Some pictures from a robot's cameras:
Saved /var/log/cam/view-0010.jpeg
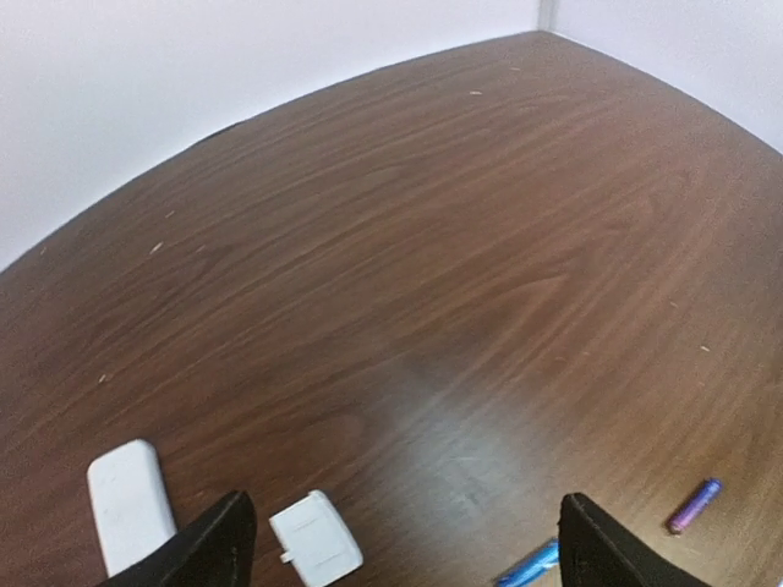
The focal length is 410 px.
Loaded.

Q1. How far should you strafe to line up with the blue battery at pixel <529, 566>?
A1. right: 6.4 cm

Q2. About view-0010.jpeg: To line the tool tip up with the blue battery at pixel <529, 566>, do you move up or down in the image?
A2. down

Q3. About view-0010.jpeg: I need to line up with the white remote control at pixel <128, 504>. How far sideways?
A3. left: 17.0 cm

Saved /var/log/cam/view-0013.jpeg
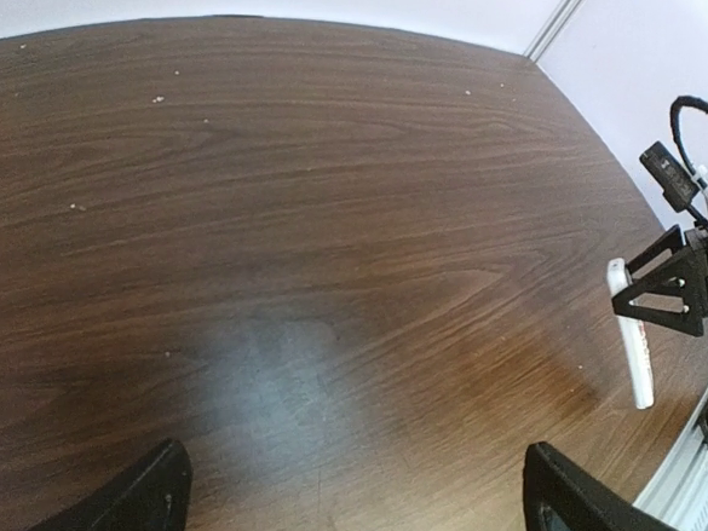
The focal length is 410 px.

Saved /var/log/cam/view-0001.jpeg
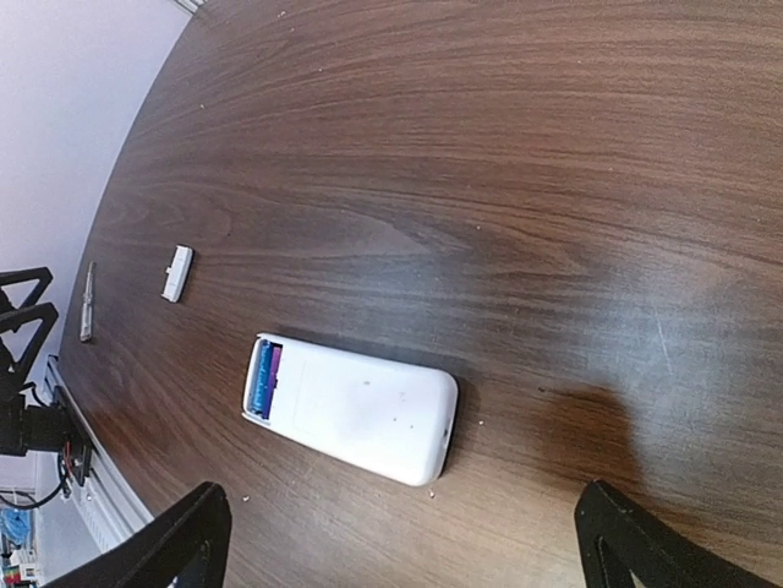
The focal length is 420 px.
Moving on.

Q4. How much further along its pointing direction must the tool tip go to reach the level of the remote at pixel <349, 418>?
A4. 9.0 cm

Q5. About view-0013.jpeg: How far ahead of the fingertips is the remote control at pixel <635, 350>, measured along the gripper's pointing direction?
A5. 16.0 cm

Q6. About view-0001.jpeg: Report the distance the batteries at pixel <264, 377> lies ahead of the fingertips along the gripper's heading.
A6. 13.2 cm

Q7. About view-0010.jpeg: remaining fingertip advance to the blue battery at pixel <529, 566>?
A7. 4.4 cm

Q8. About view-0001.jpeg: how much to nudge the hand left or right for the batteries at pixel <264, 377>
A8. left: 8.1 cm

